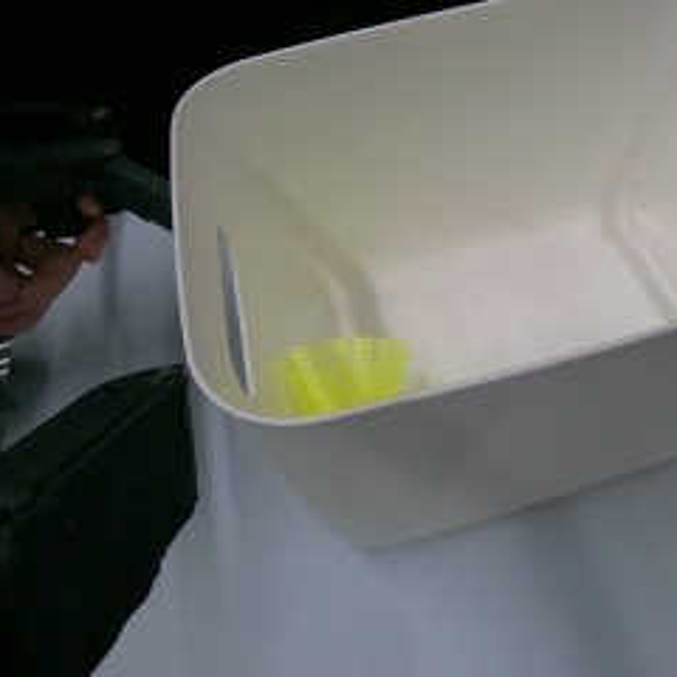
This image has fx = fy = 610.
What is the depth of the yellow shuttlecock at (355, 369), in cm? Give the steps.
Real size ≈ 5.7 cm
Opposite edges: (286, 386), (410, 356)
Apparent size = √((410 − 286)² + (386 − 356)²) = 128 px
Depth = focal length × real size ÷ apparent size = 610 × 5.7 ÷ 128 = 27.2 cm
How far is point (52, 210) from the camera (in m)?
0.268
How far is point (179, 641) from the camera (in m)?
0.268
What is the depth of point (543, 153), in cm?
34.8
